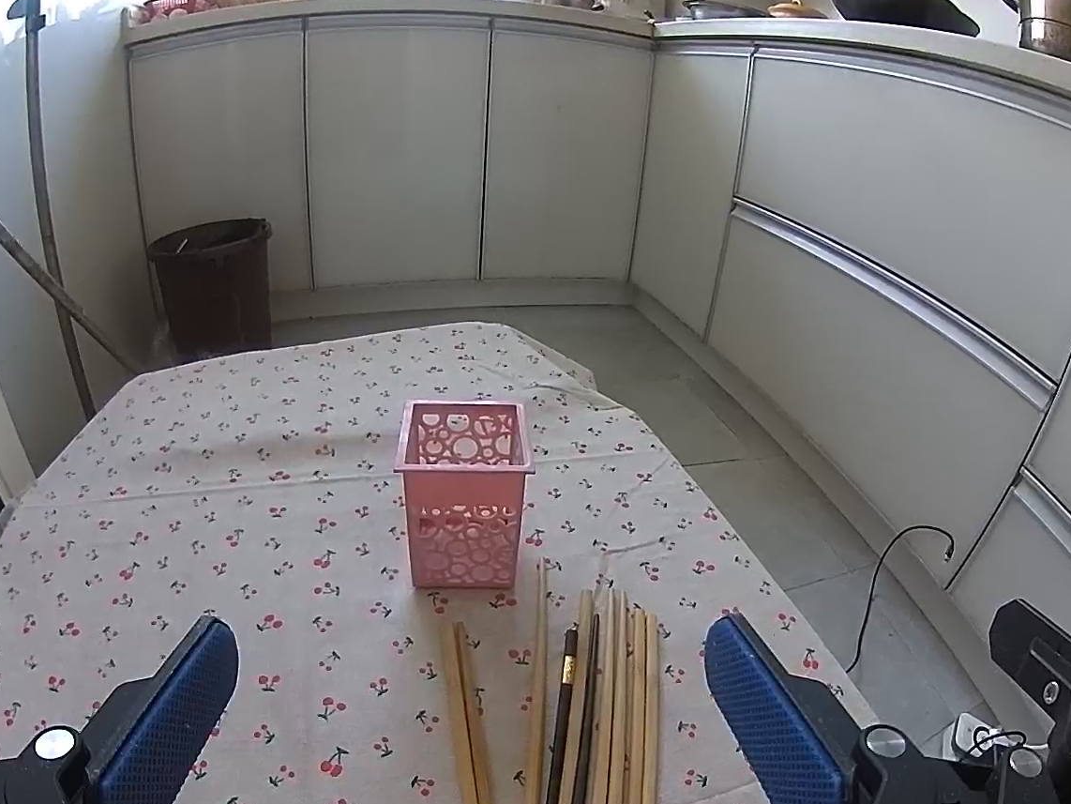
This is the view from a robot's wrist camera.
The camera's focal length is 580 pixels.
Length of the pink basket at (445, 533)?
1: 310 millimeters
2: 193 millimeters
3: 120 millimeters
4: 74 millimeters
3
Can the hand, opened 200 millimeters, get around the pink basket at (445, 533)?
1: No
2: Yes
2
